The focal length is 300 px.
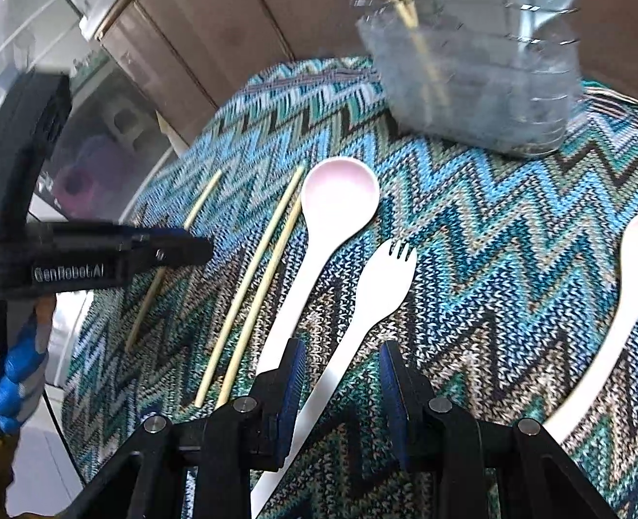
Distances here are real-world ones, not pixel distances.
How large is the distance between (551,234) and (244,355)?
199 millimetres

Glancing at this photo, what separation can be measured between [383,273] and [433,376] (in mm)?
61

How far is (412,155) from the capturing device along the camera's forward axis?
0.20 metres

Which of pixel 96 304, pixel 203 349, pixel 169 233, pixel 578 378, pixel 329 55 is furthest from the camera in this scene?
pixel 329 55

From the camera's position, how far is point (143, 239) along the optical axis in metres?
0.13

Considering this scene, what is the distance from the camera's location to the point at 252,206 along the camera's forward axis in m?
0.24

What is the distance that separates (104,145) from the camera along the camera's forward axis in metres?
1.60

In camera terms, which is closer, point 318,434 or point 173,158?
point 318,434

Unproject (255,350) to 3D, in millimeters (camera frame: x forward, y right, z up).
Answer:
(176, -39, -55)

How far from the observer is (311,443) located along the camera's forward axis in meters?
0.14

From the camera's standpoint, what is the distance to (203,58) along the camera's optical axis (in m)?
0.43

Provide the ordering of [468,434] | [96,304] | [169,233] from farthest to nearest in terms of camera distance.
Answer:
[96,304] > [169,233] > [468,434]

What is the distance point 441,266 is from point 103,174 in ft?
7.20

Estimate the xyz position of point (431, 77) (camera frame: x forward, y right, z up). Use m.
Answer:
(0.153, 0.067, 0.114)

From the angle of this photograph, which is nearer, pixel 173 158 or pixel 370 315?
pixel 370 315

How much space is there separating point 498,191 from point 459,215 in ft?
0.11

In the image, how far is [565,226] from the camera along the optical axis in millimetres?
131

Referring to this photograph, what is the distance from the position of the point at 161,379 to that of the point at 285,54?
1.428 feet

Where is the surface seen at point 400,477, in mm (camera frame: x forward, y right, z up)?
(113, 37, -104)

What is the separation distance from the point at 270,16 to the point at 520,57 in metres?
0.35

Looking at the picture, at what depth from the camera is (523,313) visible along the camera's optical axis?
124 millimetres

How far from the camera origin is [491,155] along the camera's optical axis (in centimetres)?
17.5

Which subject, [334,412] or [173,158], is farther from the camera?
[173,158]
